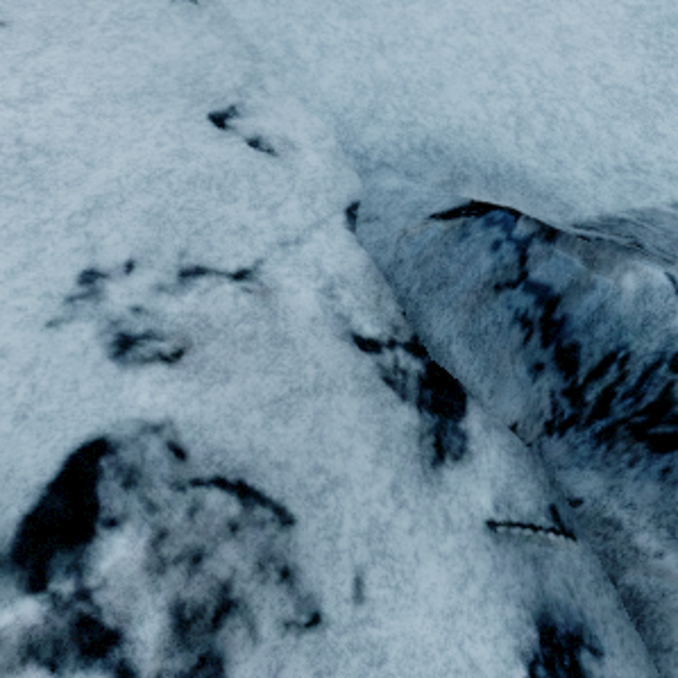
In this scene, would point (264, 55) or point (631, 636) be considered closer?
point (631, 636)

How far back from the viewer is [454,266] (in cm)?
280

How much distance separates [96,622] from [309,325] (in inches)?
47.6

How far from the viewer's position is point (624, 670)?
2.49 m

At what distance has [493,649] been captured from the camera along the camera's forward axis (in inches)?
88.1

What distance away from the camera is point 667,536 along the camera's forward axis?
103 inches

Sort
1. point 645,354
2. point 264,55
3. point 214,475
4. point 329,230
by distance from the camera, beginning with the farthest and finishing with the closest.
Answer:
point 264,55 → point 329,230 → point 645,354 → point 214,475

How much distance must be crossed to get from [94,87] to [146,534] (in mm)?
2174

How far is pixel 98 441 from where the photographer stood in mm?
1989

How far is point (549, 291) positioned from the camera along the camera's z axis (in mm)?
2727

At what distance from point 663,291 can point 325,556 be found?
150 cm

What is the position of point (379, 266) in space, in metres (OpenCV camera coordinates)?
(0.14, -0.30, 2.94)

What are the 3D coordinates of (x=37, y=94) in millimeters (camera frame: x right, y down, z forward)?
(-1348, -1093, 2962)

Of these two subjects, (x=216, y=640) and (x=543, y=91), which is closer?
(x=216, y=640)

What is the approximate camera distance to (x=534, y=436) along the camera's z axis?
9.24ft

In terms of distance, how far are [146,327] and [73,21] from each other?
2.08m

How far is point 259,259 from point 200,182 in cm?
49

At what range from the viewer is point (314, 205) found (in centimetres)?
306

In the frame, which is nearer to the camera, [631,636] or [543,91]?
[631,636]

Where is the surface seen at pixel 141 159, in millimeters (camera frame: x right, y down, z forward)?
(-835, -758, 2899)

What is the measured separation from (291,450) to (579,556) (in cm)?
105

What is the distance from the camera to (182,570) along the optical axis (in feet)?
6.20

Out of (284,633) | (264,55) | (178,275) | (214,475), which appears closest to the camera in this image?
(284,633)
